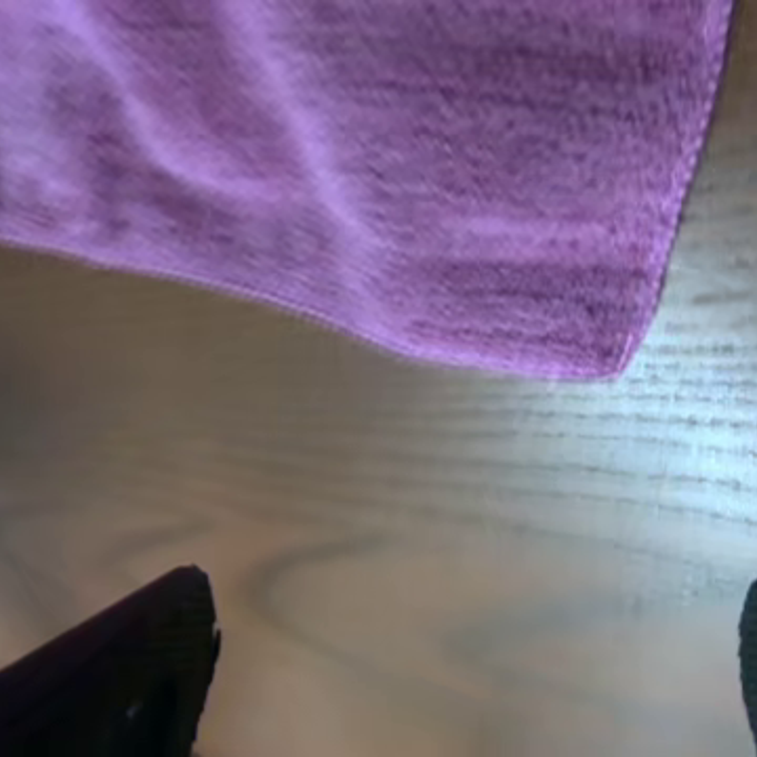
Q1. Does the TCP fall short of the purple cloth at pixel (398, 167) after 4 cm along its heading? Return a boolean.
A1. true

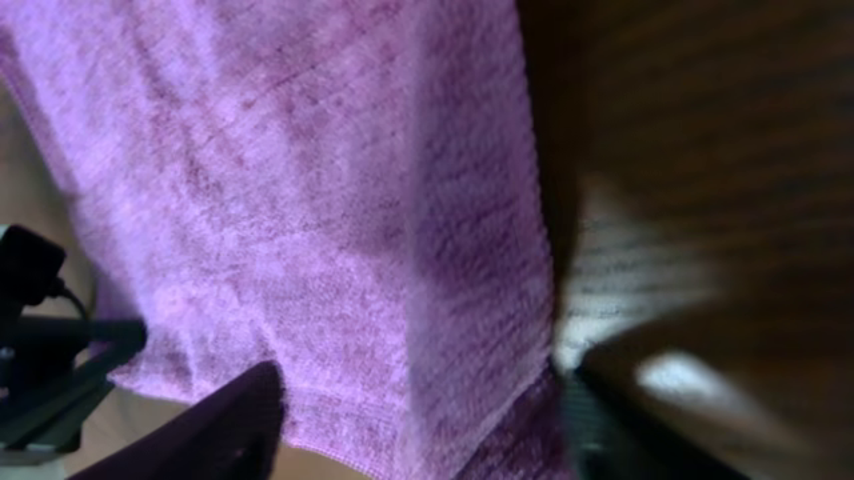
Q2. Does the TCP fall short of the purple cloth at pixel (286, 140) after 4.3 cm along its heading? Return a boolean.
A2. true

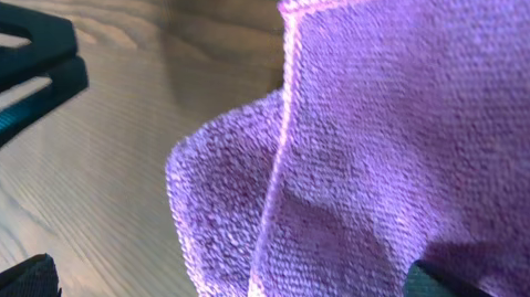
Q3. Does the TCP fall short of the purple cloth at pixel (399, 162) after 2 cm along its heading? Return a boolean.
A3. true

